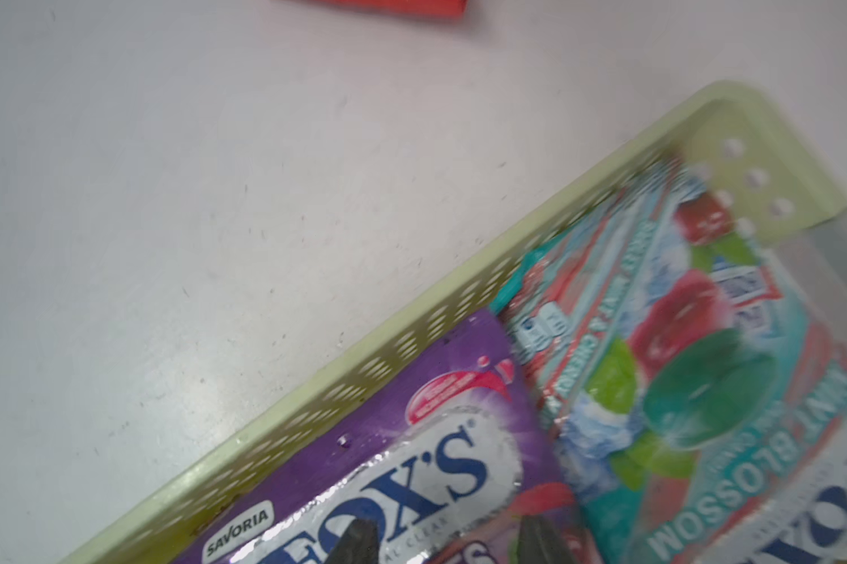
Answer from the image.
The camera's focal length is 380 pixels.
Operator: To grab the pale green basket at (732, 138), do I steer left or right?
Robot: right
Operator: Report fingertip-to-purple candy bag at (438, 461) range. Use millimetres.
Robot: 29
Operator: quick one: wrist camera frame, up or down for the fingers to point at the pale green basket
Robot: up
Operator: how far forward must the claw go to be level with the pale green basket
Use millimetres.
Robot: 92
